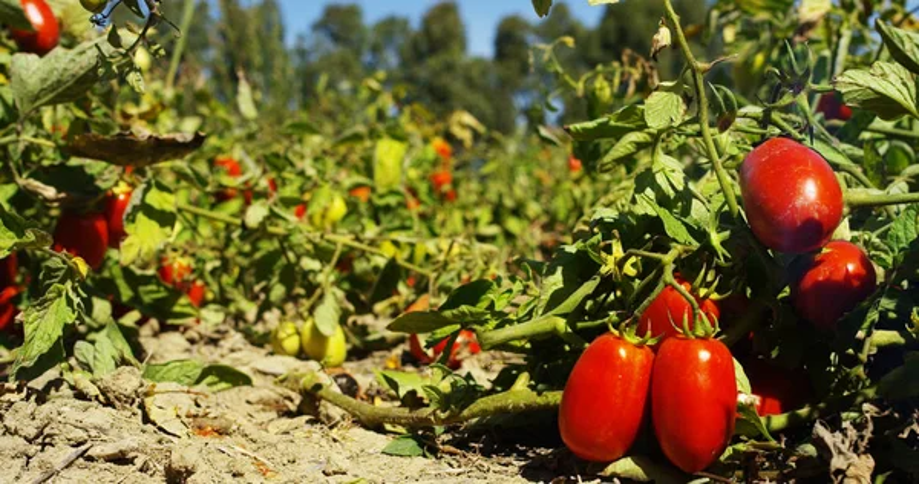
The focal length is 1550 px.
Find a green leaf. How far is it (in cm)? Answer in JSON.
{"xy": [196, 374], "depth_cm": 98.9}
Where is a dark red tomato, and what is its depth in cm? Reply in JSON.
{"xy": [693, 400], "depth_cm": 77.0}
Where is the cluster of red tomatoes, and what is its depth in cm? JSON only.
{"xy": [706, 362], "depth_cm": 77.3}
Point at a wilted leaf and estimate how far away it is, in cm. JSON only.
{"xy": [135, 147], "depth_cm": 96.4}
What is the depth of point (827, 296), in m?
0.811
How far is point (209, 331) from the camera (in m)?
1.251
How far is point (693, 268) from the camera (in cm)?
83.0
